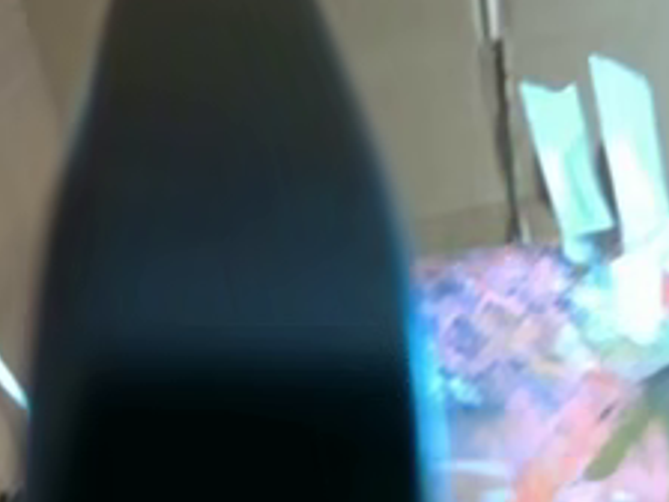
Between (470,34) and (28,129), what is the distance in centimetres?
42.7

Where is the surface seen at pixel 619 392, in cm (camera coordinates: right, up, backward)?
(32.5, -16.5, -116.2)

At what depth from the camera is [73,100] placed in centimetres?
95.1

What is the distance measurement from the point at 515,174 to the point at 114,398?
0.996 m

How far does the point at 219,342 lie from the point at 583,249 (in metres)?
1.063

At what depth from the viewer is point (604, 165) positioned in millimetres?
1020

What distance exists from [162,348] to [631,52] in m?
0.988

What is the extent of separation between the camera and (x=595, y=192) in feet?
3.387

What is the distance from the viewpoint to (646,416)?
1.179 metres

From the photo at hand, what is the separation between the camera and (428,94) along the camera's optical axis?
97.9 cm

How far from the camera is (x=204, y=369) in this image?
4.7cm

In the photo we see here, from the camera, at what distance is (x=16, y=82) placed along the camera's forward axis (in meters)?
0.850

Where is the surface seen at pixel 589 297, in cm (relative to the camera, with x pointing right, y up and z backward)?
(27.5, -5.1, -110.2)

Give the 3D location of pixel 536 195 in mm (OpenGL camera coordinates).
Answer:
(203, 56, -1031)

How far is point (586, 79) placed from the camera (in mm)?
981

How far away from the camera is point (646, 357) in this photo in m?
1.141
